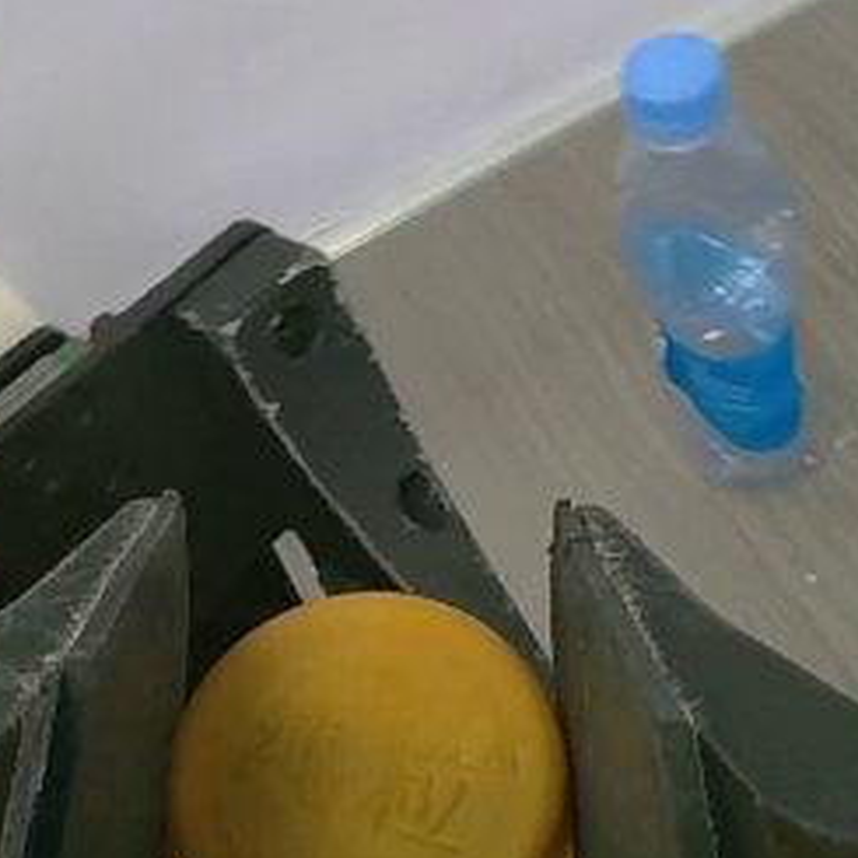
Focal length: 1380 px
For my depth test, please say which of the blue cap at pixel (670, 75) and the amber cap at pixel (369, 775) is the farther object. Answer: The blue cap, it's more distant.
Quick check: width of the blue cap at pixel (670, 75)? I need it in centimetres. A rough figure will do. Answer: The blue cap at pixel (670, 75): about 3 centimetres.
